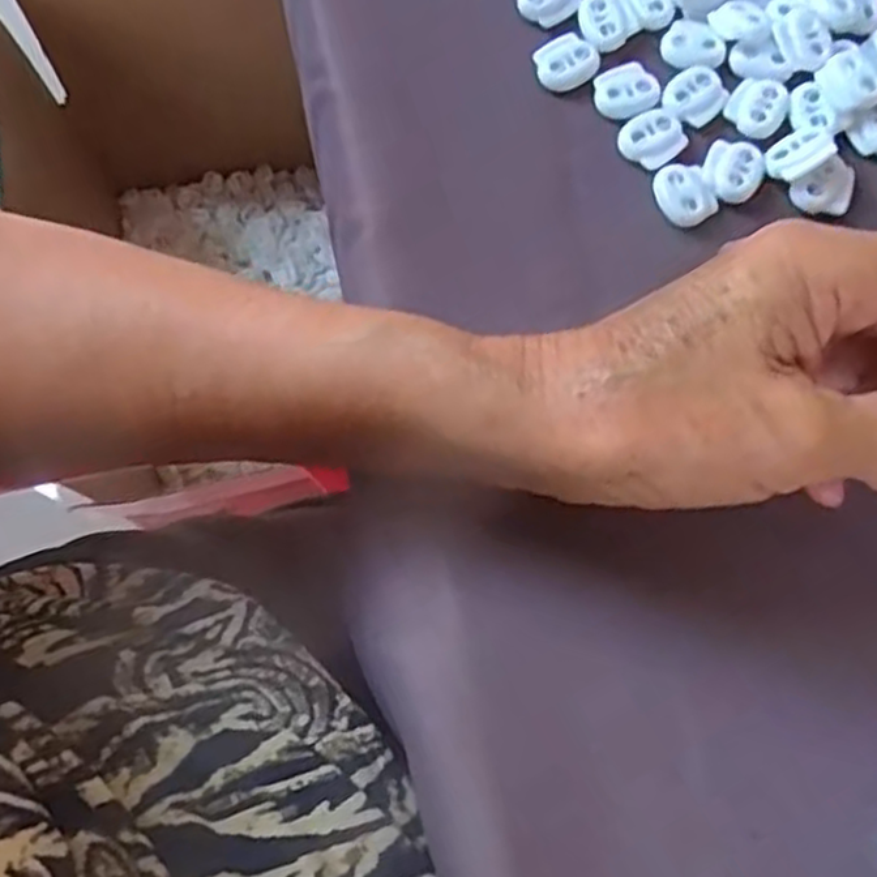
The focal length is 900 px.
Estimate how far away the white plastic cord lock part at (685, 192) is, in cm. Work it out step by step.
Endpoints: (665, 166), (698, 225)
Actual size ≈ 2.2 cm
Apparent size = √((698 − 665)² + (225 − 166)²) = 68 px
Depth = focal length × actual size / apparent size = 900 × 2.2 / 68 = 29.1 cm
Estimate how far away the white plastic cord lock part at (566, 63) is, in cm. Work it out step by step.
Endpoints: (538, 80), (594, 48)
Actual size ≈ 2.3 cm
Apparent size = √((594 − 538)² + (80 − 48)²) = 64 px
Depth = focal length × actual size / apparent size = 900 × 2.3 / 64 = 32.3 cm
